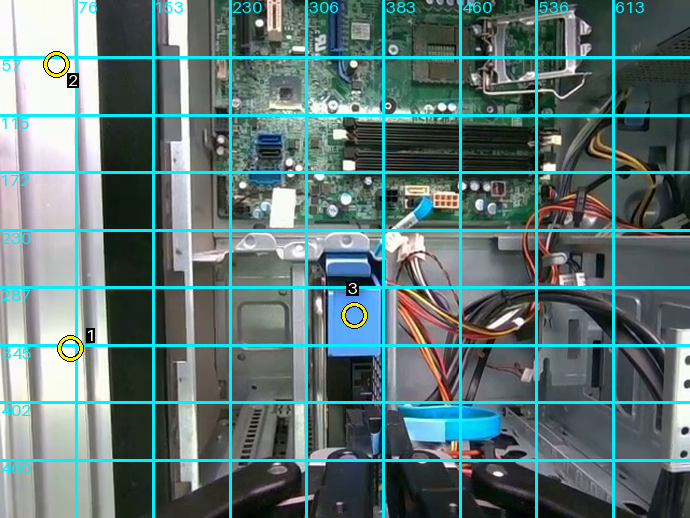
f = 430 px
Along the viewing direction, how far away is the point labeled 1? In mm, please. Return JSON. {"result_mm": 310}
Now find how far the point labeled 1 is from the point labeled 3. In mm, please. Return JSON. {"result_mm": 254}
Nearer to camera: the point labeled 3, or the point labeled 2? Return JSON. {"result": "point labeled 3"}
